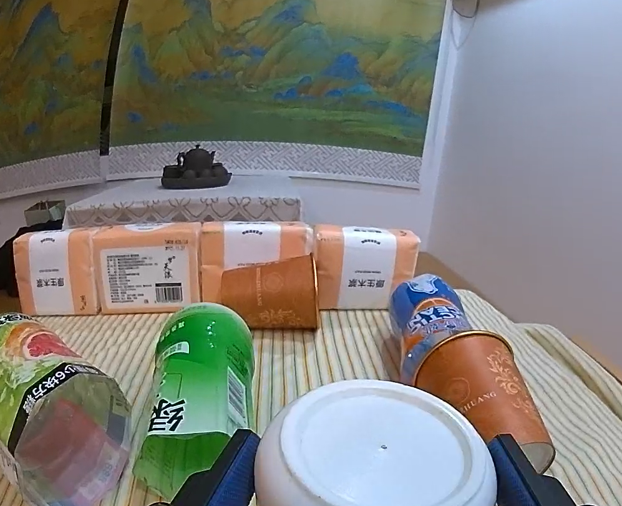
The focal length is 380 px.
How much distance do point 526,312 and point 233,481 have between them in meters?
1.25

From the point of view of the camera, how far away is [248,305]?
0.33 meters

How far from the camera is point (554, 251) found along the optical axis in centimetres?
98.5

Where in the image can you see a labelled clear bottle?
(38,405)

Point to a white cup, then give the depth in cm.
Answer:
(375, 505), 7.4 cm

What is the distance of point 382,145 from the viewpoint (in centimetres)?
176.5

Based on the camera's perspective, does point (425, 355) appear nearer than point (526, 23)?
Yes

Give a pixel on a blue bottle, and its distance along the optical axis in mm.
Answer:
(428, 315), 272 mm

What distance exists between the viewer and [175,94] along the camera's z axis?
1584mm

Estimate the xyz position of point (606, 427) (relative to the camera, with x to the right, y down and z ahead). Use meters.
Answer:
(0.234, 0.130, 0.214)

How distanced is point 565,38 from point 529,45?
0.20 meters

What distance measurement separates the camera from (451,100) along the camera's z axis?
5.595 feet

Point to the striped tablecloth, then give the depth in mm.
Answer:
(310, 355), 320 mm

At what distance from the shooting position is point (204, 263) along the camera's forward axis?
379 mm

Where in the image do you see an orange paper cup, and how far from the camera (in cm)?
(481, 393), 18.4 cm

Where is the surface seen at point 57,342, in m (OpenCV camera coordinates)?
(-0.143, 0.040, 0.175)

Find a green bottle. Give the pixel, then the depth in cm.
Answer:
(201, 386), 17.6 cm

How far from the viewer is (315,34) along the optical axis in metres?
1.57

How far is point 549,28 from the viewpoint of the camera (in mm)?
972

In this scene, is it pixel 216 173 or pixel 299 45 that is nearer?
pixel 216 173

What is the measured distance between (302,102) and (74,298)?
151.2 centimetres

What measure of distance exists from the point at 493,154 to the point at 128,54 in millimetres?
1658

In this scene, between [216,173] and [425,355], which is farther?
[216,173]
